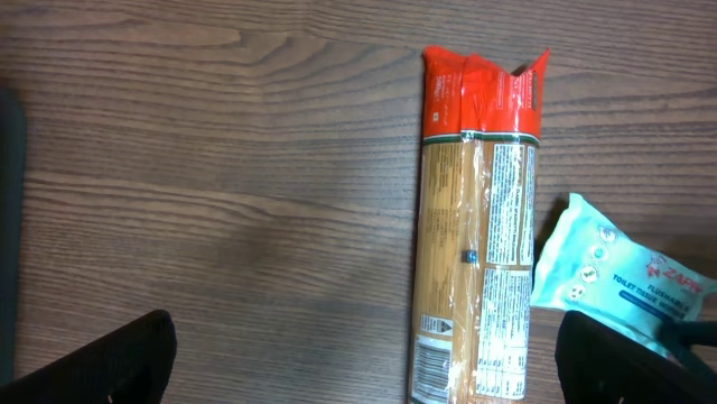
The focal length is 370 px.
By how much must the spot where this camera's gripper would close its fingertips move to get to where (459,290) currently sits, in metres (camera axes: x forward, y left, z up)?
(0.136, -0.064, -0.021)

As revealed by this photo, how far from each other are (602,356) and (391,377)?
0.23 metres

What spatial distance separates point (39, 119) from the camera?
0.904 ft

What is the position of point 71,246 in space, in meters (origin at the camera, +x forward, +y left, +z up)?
(0.275, 0.221, -0.033)

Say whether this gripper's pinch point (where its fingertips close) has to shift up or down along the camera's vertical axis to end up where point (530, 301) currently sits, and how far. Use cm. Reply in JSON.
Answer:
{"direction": "down", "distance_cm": 3.0}

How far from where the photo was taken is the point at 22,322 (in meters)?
0.28

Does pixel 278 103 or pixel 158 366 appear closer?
pixel 158 366

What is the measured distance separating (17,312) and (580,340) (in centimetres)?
37.1

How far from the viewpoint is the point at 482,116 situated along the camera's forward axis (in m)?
0.23

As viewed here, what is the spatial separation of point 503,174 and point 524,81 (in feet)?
0.22

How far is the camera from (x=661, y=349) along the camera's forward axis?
24.7 centimetres

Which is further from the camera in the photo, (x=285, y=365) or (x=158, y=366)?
(x=285, y=365)

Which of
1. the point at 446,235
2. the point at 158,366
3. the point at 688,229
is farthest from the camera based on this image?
the point at 688,229

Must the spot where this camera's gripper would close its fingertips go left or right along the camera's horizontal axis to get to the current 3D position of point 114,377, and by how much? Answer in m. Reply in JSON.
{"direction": "left", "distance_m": 0.048}

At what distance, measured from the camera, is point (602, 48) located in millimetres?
274

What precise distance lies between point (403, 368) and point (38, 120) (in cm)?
33.6

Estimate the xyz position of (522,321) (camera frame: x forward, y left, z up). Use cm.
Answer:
(23.1, -10.3, -7.5)

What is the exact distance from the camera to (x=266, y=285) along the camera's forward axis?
27.3 centimetres

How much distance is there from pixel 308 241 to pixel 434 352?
0.383 ft

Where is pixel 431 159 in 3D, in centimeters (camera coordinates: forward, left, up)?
(24.6, -4.8, 2.9)

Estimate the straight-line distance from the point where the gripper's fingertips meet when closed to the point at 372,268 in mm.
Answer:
179

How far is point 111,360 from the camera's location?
0.07 meters

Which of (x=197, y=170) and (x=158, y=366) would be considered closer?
(x=158, y=366)

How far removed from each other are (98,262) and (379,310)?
0.22 m

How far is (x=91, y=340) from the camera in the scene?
0.28 m

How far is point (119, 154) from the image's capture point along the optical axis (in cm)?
27.5

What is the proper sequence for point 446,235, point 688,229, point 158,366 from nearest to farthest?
point 158,366 → point 446,235 → point 688,229
